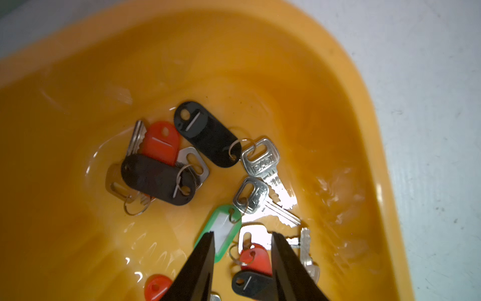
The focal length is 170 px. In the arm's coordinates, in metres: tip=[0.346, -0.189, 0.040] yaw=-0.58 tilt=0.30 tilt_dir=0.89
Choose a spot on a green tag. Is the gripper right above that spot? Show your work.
Green tag: pixel (223, 232)
Spot straight below the gripper: (239, 218)
Offset right in the picture ~ -0.012 m
Offset up in the picture ~ -0.009 m
Picture right, in the arm's axes = (cos(yaw), sin(yaw)) = (cos(-0.58), sin(-0.58)) = (0.836, -0.548)
Picture up, in the arm's axes = (-sin(yaw), cos(yaw)) = (0.548, 0.836)
Move = offset right * picture right + offset up * picture up = -0.012 * (0.836, -0.548) + (-0.009) * (0.548, 0.836) = (-0.015, -0.001) m
New position = tip + move = (0.346, -0.189) + (-0.015, -0.001) = (0.331, -0.190) m
Distance to move = sqrt((-0.015)**2 + (-0.001)**2) = 0.015 m
Lined up (within 0.02 m)? 0.015 < 0.02, so yes
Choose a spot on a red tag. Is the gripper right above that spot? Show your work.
Red tag: pixel (256, 258)
Spot straight below the gripper: (239, 218)
Offset right in the picture ~ 0.013 m
Offset up in the picture ~ -0.030 m
Picture right, in the arm's axes = (cos(yaw), sin(yaw)) = (cos(-0.58), sin(-0.58)) = (0.836, -0.548)
Picture up, in the arm's axes = (-sin(yaw), cos(yaw)) = (0.548, 0.836)
Move = offset right * picture right + offset up * picture up = 0.013 * (0.836, -0.548) + (-0.030) * (0.548, 0.836) = (-0.006, -0.032) m
New position = tip + move = (0.346, -0.189) + (-0.006, -0.032) = (0.340, -0.221) m
Distance to move = sqrt((-0.006)**2 + (-0.032)**2) = 0.033 m
Lined up (within 0.02 m)? 0.033 >= 0.02, so no
